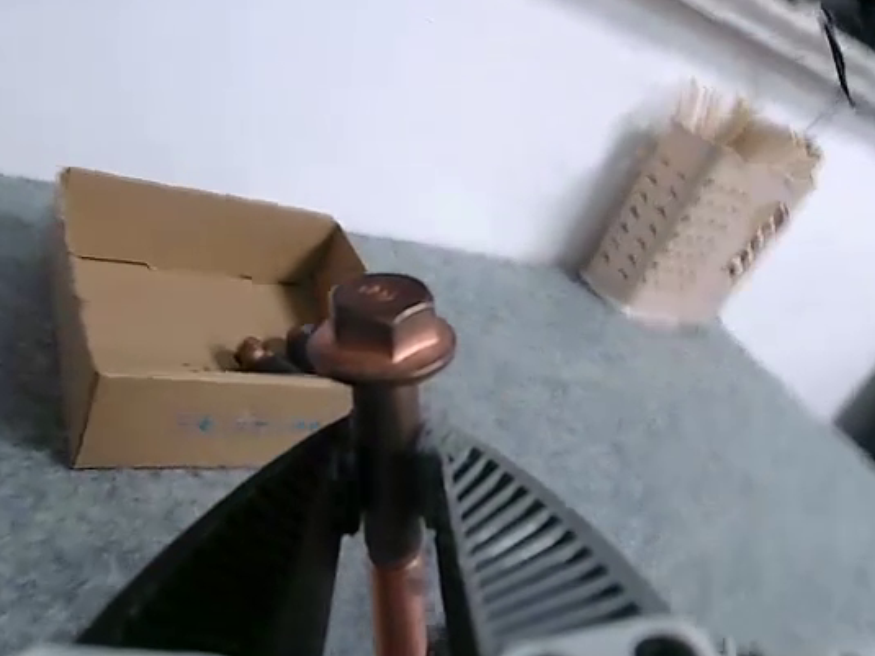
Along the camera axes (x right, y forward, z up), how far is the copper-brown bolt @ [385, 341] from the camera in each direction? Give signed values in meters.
(-0.004, 0.111, -0.003)

